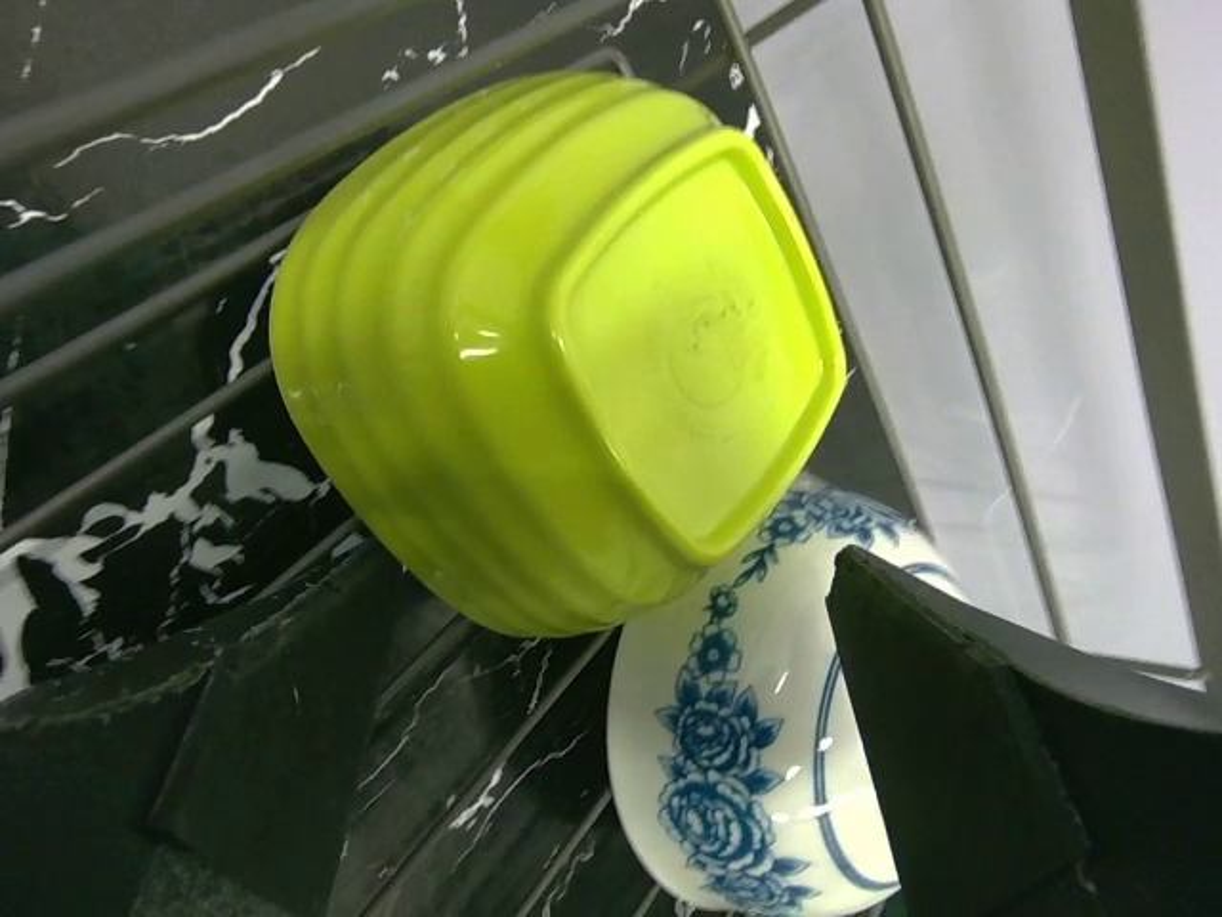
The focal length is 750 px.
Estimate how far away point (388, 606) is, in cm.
14.2
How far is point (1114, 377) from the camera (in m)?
0.227
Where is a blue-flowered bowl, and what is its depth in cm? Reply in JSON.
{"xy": [736, 812], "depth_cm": 15.4}
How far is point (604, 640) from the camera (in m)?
0.202
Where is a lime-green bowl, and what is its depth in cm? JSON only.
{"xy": [554, 344], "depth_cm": 9.9}
